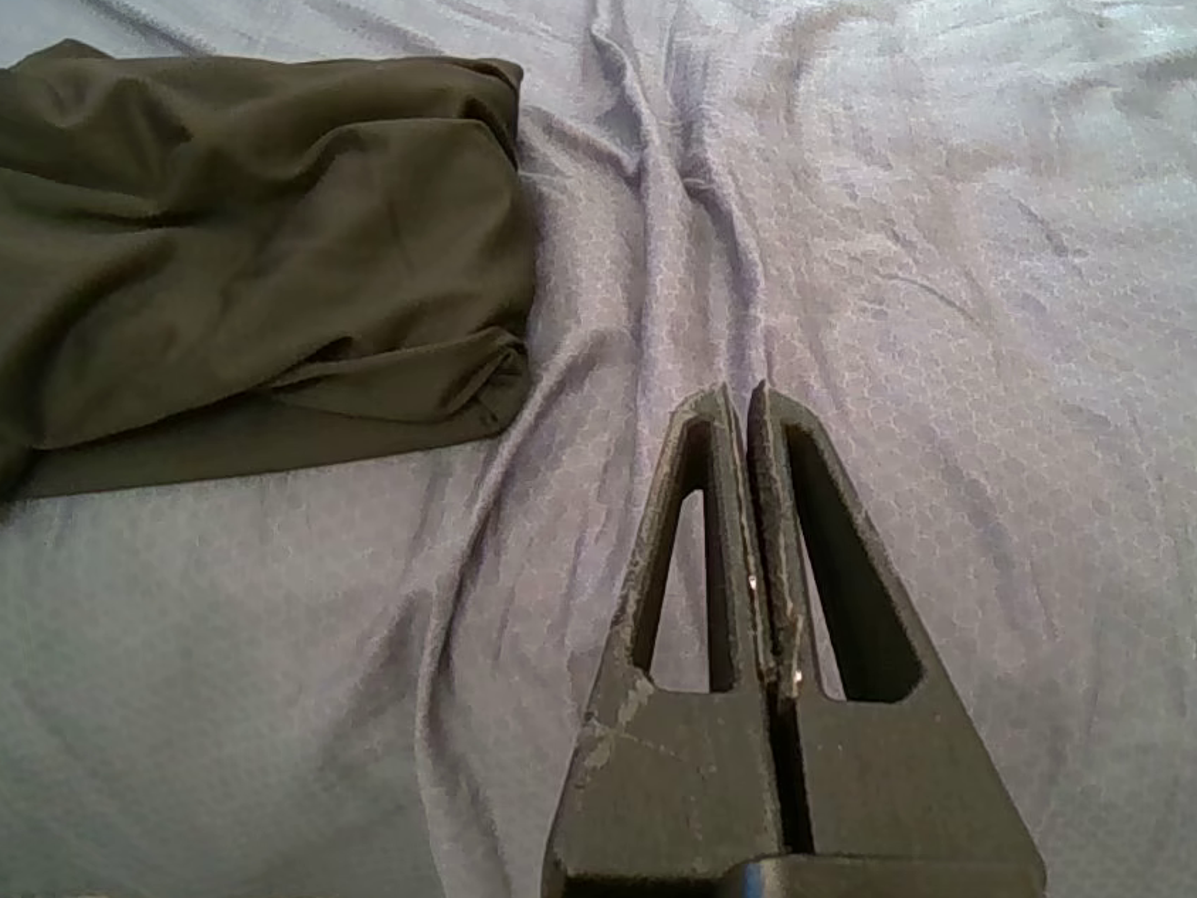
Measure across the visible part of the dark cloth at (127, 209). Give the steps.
Actual size ≈ 15.4 cm
Edge pixels: (115, 60), (151, 482)
Apparent size = √((151 - 115)² + (482 - 60)²) = 424 px
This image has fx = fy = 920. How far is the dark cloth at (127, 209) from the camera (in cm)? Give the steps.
Depth = focal length · actual size / apparent size = 920 · 15.4 / 424 = 33.4 cm
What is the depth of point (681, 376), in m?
0.320
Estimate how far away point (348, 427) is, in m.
0.313
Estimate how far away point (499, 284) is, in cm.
31.5
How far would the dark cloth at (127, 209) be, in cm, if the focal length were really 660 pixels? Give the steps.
Depth = focal length · actual size / apparent size = 660 · 15.4 / 424 = 24.0 cm
